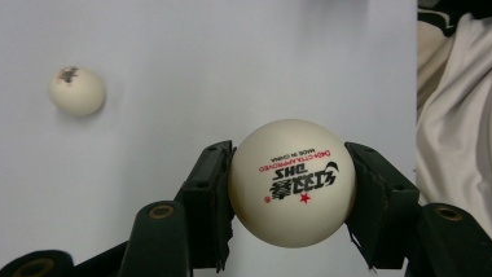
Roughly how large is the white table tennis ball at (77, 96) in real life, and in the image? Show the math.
Real size ≈ 3.7 cm
Edges: (77, 67), (77, 114)
Size in the image = 114 - 67 = 47 px
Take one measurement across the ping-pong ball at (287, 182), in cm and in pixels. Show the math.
Real size ≈ 3.2 cm
Edges: (230, 175), (353, 191)
Size in the image = √((353 - 230)² + (191 - 175)²) = 124 px
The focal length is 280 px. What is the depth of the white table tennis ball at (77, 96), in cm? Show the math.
Distance from the camera = focal length · real size / size in the image = 280 · 3.7 / 47 = 22.0 cm
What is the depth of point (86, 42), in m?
0.260
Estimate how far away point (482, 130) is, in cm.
28.0
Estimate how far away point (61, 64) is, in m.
0.256
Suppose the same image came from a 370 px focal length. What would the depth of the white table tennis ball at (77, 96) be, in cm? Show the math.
Distance from the camera = focal length · real size / size in the image = 370 · 3.7 / 47 = 29.1 cm
